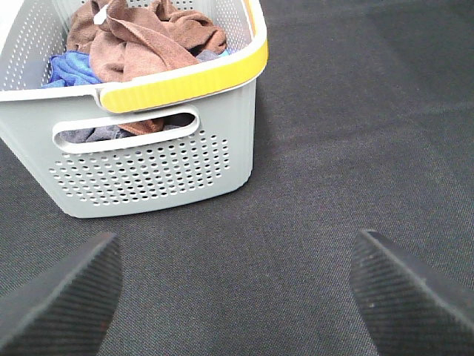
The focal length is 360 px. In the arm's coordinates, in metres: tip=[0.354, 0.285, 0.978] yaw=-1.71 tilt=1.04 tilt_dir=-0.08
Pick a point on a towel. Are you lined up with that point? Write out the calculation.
Towel: at (141, 44)
Spot straight below the gripper: below the image
Error right in the image ≈ -0.117 m
Error up in the image ≈ 0.316 m
Image right, in the arm's axes = (cos(yaw), sin(yaw)) = (cos(-1.71), sin(-1.71)) = (-0.139, -0.990)
Image up, in the arm's axes = (-sin(yaw), cos(yaw)) = (0.990, -0.139)
Move = error right · image right + error up · image up = -0.117 · (-0.139, -0.990) + 0.316 · (0.990, -0.139) = (0.329, 0.072) m
Target = tip + move = (0.354, 0.285) + (0.329, 0.072) = (0.683, 0.357) m
Length of the move = √(0.329² + 0.072²) = 0.337 m
Lined up (within 0.02 m)? 0.337 ≥ 0.02, so no
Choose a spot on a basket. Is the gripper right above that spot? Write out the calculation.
Basket: at (148, 170)
Spot straight below the gripper: below the image
Error right in the image ≈ -0.094 m
Error up in the image ≈ 0.162 m
Image right, in the arm's axes = (cos(yaw), sin(yaw)) = (cos(-1.71), sin(-1.71)) = (-0.139, -0.990)
Image up, in the arm's axes = (-sin(yaw), cos(yaw)) = (0.990, -0.139)
Move = error right · image right + error up · image up = -0.094 · (-0.139, -0.990) + 0.162 · (0.990, -0.139) = (0.173, 0.071) m
Target = tip + move = (0.354, 0.285) + (0.173, 0.071) = (0.527, 0.356) m
Length of the move = √(0.173² + 0.071²) = 0.187 m
Lined up (within 0.02 m)? 0.187 ≥ 0.02, so no
